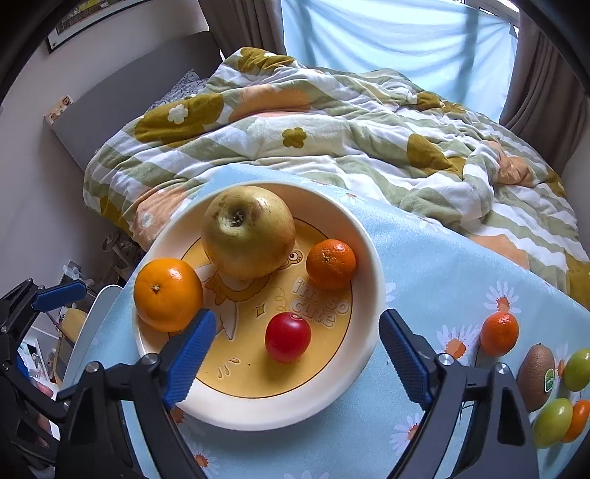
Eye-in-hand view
Question: Not the length, the width: how wide is the red tomato @ <287, 336>?
Answer: 2.9 cm wide.

Question: Could you estimate how far the small orange fruit @ <166, 290> is from the camera?
Answer: It's about 13.8 cm away.

Question: Tell me the distance between the camera and the red tomato @ <287, 336>.
Answer: About 13.6 cm.

